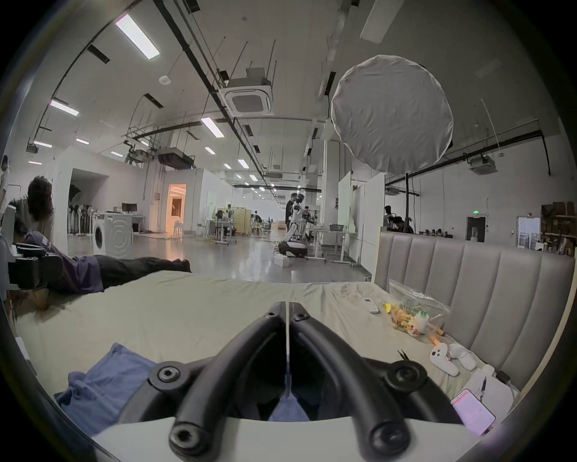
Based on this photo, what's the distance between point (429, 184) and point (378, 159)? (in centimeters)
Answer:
679.3 cm
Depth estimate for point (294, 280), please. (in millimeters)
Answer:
2513 mm
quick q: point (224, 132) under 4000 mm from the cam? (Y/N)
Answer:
N
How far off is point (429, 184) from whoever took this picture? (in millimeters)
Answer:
5259 mm
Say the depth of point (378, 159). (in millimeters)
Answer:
1049 mm
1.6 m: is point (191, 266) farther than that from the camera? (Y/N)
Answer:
Y
